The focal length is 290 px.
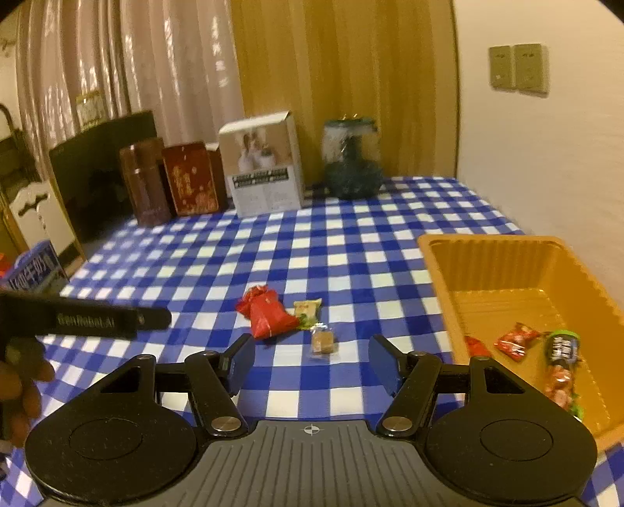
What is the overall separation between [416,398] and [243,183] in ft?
1.770

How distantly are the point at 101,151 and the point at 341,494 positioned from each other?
3.293 ft

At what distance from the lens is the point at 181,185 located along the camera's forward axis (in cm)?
57.3

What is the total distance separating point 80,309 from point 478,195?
693 millimetres

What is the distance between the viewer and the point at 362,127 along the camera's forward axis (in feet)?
1.651

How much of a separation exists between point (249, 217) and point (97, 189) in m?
0.649

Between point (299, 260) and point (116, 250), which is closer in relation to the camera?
point (299, 260)

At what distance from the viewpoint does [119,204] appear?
860 mm

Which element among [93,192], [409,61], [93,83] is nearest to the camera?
[409,61]

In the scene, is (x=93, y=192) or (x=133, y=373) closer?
(x=133, y=373)

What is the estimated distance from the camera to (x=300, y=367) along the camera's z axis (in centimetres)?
26.9

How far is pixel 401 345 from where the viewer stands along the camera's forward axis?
275mm

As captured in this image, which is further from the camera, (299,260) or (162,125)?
(162,125)

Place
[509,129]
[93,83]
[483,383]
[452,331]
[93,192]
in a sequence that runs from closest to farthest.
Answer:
[483,383]
[452,331]
[509,129]
[93,192]
[93,83]

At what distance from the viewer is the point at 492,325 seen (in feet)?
0.896

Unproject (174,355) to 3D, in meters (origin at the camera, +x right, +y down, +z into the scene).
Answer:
(-0.154, 0.097, 0.295)

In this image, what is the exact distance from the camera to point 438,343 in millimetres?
269

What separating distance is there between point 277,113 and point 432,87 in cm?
37.0

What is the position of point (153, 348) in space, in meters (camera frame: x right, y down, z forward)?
(-0.187, 0.094, 0.304)

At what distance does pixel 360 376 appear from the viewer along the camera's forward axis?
25.2 centimetres

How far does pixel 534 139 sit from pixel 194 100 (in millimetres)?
1520

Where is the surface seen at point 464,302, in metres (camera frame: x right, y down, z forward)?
(0.181, 0.039, 0.309)

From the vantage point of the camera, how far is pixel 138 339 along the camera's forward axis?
31.8cm
